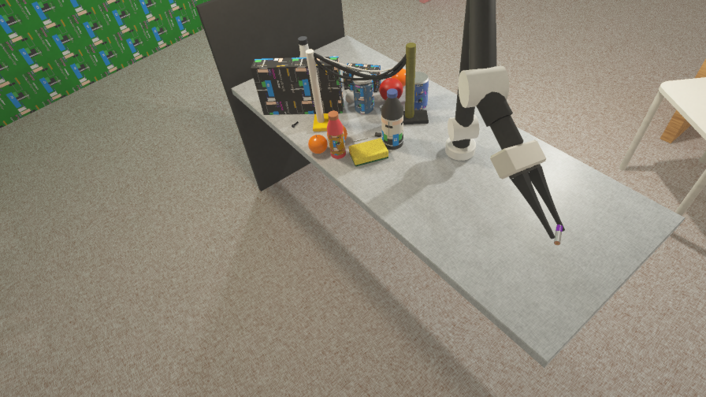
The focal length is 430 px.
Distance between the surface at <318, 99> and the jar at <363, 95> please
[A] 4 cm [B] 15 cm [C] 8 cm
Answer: B
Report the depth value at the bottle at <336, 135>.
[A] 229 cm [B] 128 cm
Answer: B
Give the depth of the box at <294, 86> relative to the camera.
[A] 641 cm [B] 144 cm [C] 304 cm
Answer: B
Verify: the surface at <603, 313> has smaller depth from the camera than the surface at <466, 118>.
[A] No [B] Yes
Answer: A
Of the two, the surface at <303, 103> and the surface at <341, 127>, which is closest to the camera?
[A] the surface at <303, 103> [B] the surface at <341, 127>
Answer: B
